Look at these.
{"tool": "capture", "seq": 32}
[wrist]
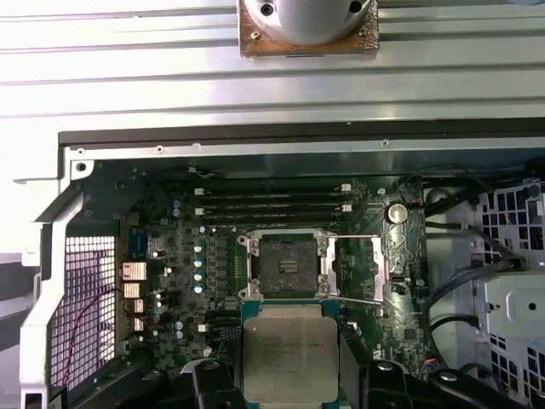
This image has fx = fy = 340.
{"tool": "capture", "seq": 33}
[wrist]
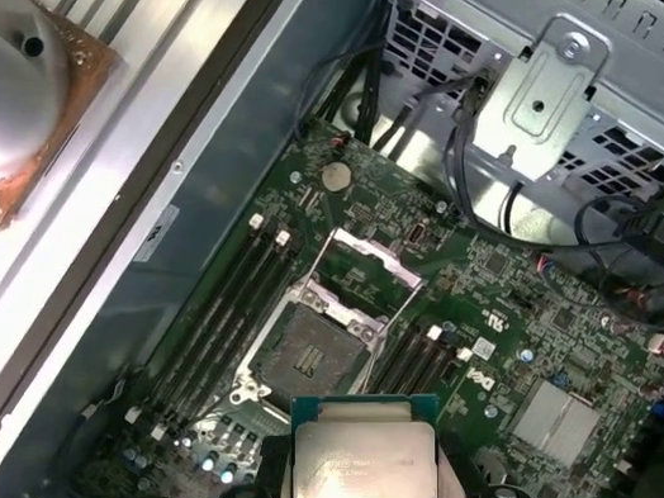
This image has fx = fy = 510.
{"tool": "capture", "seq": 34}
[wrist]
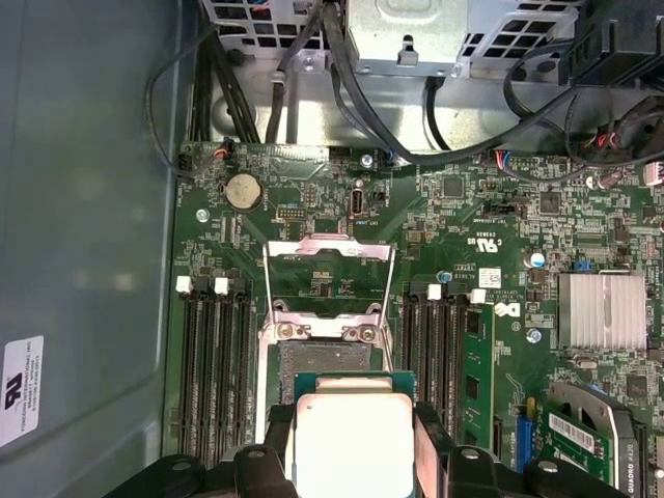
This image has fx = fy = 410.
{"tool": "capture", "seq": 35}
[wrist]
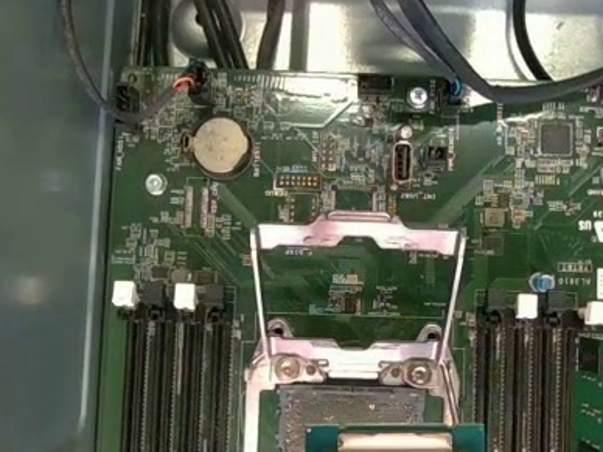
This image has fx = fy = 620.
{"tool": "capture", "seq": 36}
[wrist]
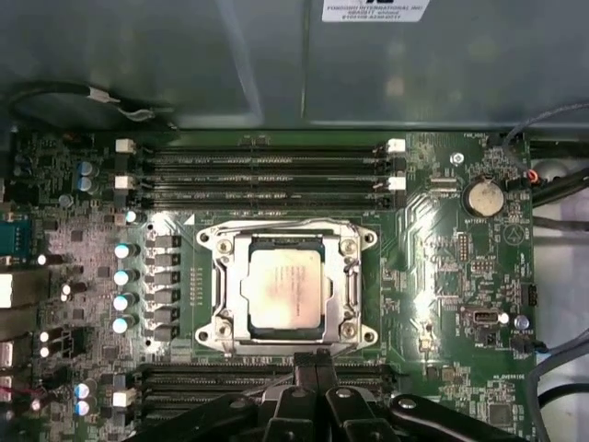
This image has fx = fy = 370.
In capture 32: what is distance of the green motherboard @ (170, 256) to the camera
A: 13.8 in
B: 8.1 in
A
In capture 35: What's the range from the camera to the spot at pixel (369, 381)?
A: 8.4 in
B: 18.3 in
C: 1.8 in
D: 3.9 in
A
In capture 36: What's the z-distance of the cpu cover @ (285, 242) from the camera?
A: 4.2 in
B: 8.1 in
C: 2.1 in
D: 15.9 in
B
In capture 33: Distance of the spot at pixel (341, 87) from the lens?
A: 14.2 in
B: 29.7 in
A
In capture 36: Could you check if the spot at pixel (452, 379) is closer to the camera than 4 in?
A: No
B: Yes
A
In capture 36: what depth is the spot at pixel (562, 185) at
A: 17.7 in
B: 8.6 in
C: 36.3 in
B
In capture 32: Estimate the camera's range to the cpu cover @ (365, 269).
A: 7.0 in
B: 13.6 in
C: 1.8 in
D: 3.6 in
B
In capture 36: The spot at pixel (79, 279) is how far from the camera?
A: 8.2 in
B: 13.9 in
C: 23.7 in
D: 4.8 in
A
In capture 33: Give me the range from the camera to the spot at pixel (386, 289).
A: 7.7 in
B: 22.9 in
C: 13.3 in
C
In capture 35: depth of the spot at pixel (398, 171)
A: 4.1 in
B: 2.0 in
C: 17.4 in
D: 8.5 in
D
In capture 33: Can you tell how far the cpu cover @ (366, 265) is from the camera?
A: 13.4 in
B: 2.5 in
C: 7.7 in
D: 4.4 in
A
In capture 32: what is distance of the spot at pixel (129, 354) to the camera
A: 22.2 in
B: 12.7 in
B
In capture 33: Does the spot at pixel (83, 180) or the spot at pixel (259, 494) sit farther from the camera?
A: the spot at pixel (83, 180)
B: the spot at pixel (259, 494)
A
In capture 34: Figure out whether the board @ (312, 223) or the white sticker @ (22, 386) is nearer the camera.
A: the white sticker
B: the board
A
